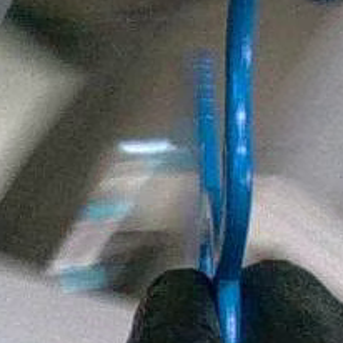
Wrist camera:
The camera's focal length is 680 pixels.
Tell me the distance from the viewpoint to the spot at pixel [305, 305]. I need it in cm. 7.9 centimeters
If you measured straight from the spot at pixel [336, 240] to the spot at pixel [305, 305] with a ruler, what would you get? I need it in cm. 94.2 centimeters
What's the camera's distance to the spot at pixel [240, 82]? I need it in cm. 8.5 centimeters
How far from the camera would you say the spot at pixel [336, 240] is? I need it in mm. 989 millimeters
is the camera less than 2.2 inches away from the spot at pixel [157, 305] No
